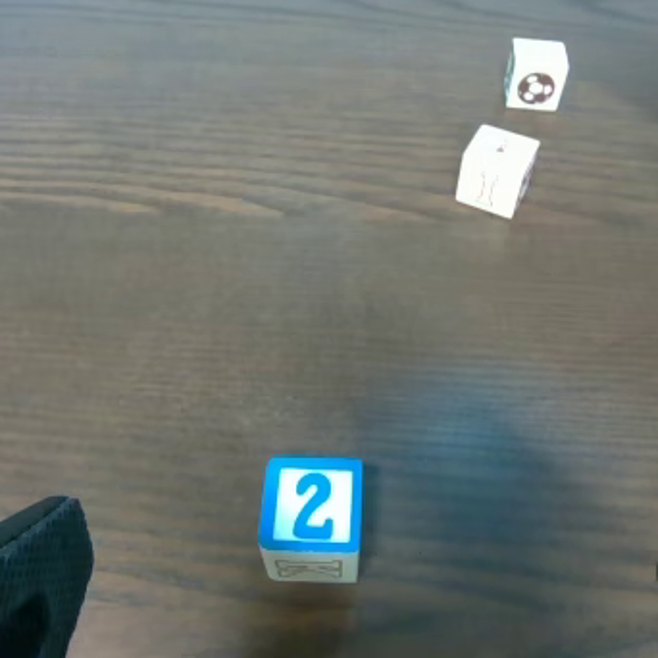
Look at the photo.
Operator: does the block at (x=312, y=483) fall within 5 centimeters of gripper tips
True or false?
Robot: false
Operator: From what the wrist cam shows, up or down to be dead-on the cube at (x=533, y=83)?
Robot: up
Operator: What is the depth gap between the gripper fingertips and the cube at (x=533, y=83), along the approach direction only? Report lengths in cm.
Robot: approximately 31.2 centimeters
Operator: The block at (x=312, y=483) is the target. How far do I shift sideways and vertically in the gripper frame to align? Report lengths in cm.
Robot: 1.7 centimeters to the left, 5.8 centimeters down
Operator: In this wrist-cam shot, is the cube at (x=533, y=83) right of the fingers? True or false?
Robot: true
